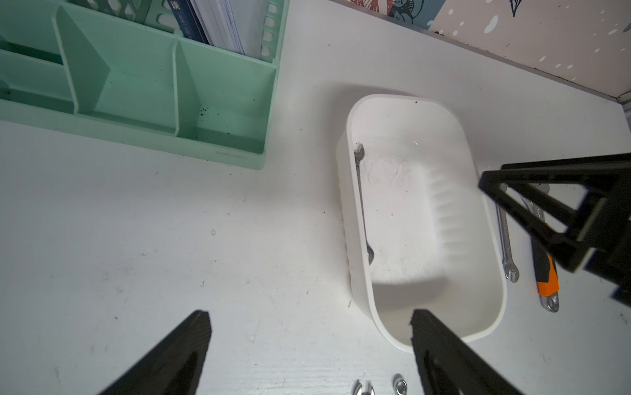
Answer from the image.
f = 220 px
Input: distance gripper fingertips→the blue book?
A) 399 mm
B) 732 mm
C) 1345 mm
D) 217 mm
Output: D
